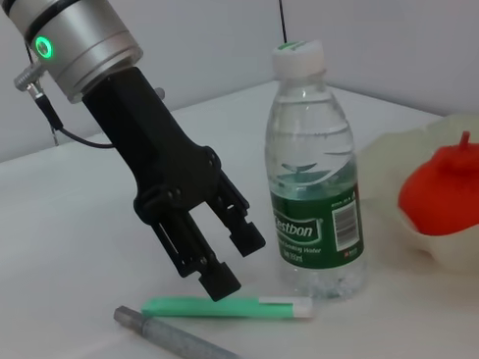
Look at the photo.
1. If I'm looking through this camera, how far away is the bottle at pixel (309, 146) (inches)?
Looks like 14.9 in.
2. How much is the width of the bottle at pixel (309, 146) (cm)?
The bottle at pixel (309, 146): about 5.6 cm.
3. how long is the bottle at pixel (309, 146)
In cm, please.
I make the bottle at pixel (309, 146) about 17.5 cm.
